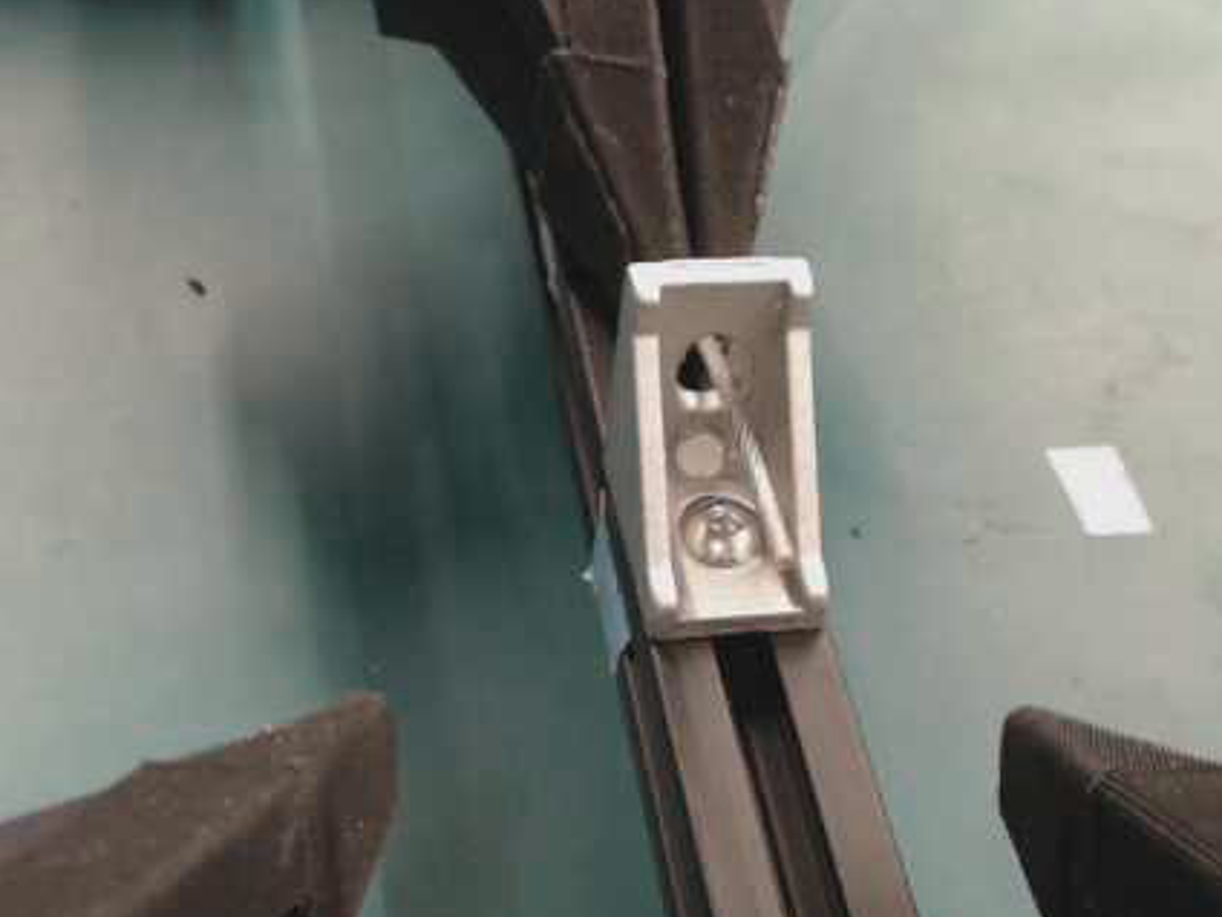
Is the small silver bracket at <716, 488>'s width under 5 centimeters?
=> Yes.
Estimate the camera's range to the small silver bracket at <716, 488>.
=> About 19.6 centimeters.
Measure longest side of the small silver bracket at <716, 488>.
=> About 3.7 centimeters.
